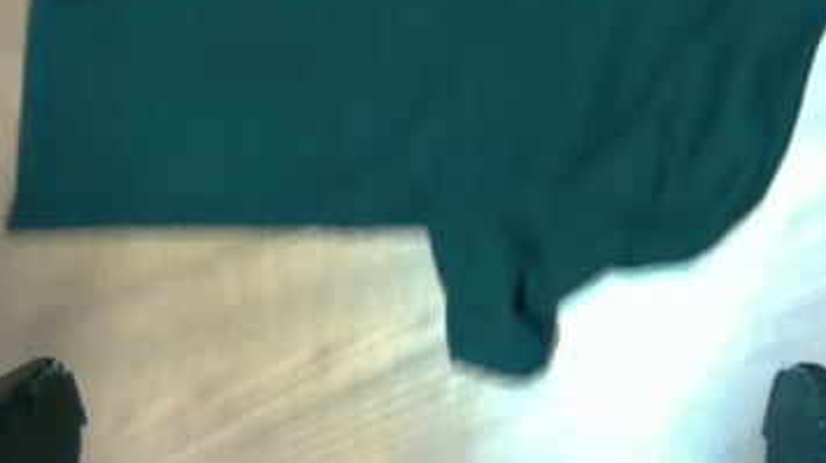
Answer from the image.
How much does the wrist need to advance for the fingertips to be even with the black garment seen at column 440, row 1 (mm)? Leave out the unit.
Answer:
426
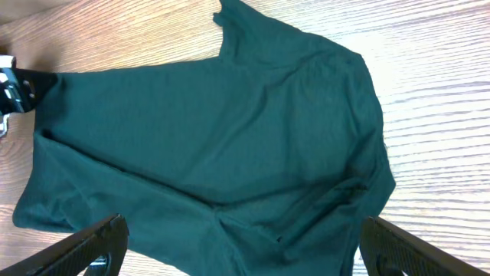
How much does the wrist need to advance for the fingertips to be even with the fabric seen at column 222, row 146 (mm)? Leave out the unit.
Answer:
245
